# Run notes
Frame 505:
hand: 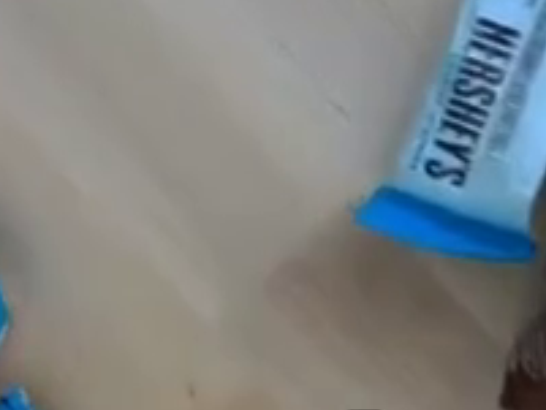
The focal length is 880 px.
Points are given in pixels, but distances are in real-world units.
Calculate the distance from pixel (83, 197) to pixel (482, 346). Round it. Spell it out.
Nine centimetres.
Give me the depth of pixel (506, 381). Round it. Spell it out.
Seventeen centimetres.
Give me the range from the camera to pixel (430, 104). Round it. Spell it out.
Seventeen centimetres.
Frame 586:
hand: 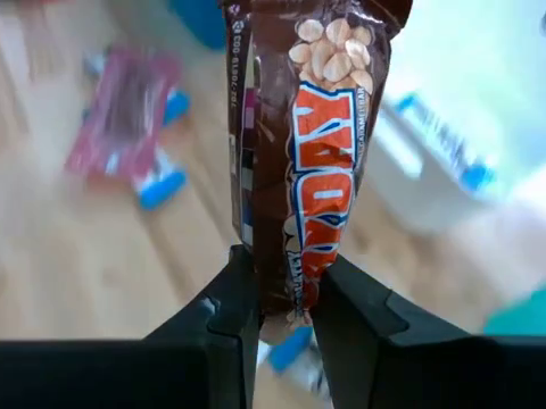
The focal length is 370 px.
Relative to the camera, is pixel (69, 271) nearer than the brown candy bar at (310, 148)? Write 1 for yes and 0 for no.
0
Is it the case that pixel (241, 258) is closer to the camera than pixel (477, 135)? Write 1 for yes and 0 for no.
1
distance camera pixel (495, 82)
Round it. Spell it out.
Thirty-three centimetres.
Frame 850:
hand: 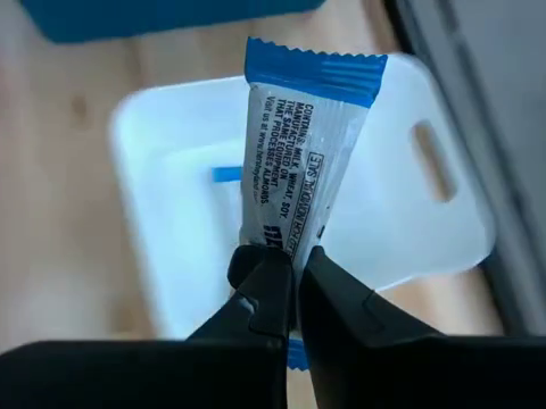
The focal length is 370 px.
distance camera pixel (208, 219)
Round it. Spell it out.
Twenty-five centimetres.
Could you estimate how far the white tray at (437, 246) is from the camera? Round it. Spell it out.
Twenty-five centimetres.
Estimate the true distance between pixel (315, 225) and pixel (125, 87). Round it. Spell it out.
Twenty-two centimetres.
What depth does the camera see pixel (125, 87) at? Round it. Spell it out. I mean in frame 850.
Twenty-six centimetres.
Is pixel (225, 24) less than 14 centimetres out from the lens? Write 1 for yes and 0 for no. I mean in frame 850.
0
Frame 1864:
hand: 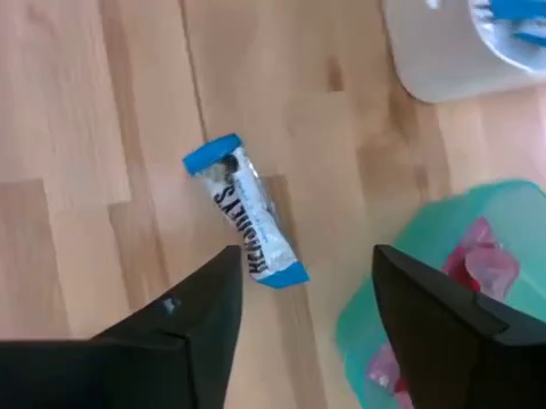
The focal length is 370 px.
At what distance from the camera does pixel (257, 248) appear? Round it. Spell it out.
Nineteen centimetres.
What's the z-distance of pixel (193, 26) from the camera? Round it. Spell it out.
Twenty-one centimetres.
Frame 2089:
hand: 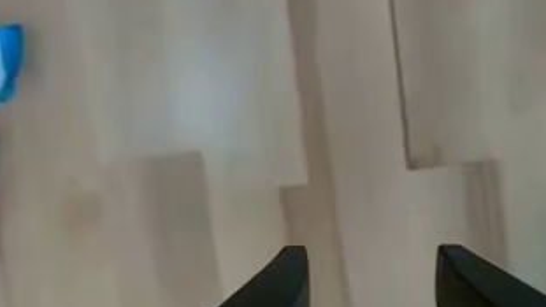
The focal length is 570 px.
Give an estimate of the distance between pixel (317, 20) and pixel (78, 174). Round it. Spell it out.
Twelve centimetres.
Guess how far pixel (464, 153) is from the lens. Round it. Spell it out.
Twenty-five centimetres.
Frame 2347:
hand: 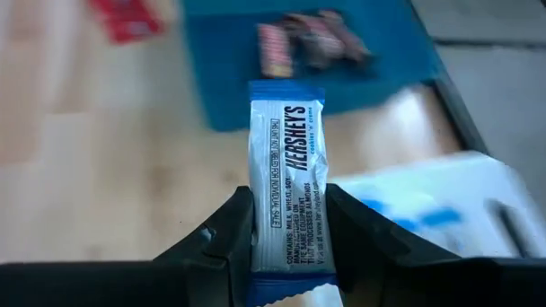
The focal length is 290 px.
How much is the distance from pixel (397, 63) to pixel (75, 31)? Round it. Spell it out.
Thirty-seven centimetres.
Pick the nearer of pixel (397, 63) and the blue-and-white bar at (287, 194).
The blue-and-white bar at (287, 194).
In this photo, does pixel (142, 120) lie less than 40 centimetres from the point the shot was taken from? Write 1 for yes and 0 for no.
1
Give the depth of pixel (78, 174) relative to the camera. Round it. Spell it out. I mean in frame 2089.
Twenty-five centimetres.
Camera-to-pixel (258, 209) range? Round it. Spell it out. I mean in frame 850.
Ten centimetres.
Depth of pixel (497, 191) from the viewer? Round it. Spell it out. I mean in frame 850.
Thirty-three centimetres.
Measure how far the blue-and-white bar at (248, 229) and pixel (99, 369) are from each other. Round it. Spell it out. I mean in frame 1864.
Sixteen centimetres.
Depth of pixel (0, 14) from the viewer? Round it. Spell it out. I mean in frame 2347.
Thirty centimetres.
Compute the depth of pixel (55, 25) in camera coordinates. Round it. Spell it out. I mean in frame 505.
Twenty centimetres.
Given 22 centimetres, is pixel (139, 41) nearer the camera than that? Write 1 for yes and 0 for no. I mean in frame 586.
0
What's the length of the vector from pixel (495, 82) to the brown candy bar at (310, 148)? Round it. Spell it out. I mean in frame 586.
Thirty-three centimetres.
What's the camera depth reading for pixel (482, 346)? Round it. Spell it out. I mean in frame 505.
Eighteen centimetres.
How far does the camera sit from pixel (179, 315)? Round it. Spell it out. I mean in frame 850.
Twenty-three centimetres.
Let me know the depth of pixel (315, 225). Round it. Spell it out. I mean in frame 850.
Ten centimetres.
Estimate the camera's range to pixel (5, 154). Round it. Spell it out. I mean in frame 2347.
Twenty-four centimetres.
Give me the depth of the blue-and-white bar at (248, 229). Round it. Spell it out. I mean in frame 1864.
Nineteen centimetres.
